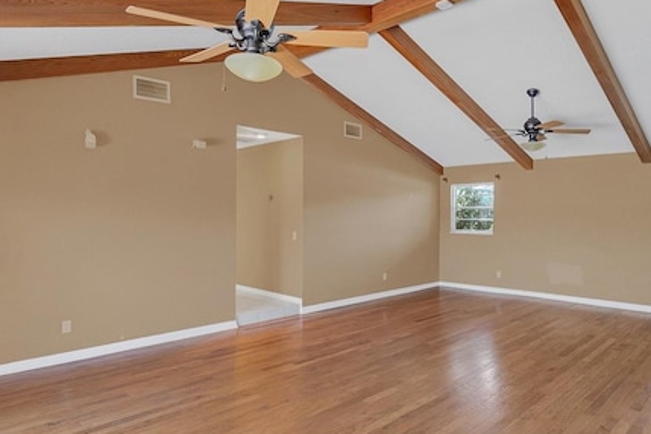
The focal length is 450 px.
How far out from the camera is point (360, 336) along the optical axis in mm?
5291

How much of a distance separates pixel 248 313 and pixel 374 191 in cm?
288

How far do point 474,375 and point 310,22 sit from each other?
3.51 metres

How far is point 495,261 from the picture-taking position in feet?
26.0

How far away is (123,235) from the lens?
494 cm

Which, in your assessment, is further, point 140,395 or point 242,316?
point 242,316

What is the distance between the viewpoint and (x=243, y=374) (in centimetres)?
413

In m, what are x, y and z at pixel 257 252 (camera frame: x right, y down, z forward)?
(-1.09, 0.58, 7.49)

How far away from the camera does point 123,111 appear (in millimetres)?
4928

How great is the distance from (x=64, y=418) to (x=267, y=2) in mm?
3146

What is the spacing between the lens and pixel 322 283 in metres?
6.78

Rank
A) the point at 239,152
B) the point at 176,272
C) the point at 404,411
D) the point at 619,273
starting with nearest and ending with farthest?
the point at 404,411, the point at 176,272, the point at 619,273, the point at 239,152

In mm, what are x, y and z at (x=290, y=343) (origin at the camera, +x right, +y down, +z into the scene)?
(-368, 1417, 5064)

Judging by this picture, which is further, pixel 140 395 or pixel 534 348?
pixel 534 348

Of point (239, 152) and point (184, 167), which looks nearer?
point (184, 167)

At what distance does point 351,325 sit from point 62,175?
3617mm

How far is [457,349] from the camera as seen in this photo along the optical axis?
463cm

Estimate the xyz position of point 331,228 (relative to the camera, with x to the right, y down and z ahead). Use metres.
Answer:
(0.12, 0.17, 6.89)

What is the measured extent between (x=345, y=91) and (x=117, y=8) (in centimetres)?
397

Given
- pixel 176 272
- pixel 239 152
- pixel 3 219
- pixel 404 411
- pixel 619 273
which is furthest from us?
pixel 239 152

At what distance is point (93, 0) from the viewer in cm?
313

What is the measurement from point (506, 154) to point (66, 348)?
22.1 feet

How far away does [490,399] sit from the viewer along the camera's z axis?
3.35m
